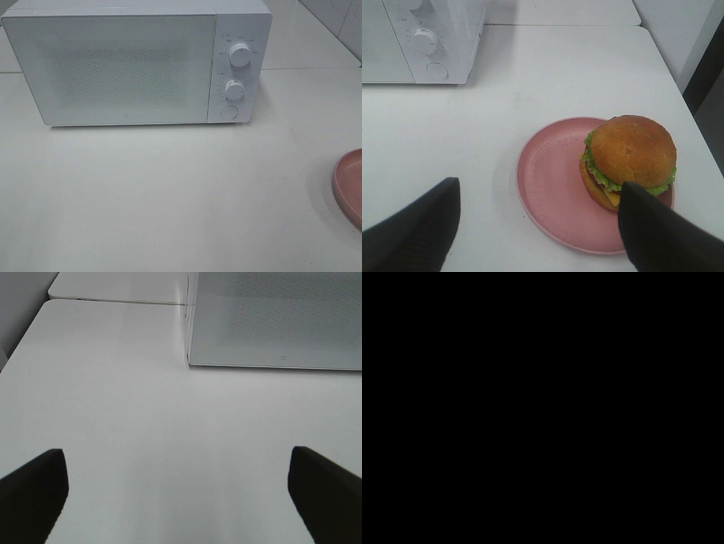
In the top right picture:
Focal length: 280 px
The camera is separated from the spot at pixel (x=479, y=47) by 24.6 inches.
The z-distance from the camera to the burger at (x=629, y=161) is 11.5 inches.
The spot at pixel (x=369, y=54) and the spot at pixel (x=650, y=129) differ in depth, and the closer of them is the spot at pixel (x=650, y=129).
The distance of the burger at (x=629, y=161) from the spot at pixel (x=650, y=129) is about 1.6 inches.
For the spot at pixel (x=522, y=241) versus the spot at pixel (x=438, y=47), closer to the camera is the spot at pixel (x=522, y=241).
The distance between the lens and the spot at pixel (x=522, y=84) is 21.3 inches.
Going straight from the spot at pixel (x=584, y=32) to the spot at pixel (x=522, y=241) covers 19.7 inches.
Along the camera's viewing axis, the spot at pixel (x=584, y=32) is 26.3 inches out.
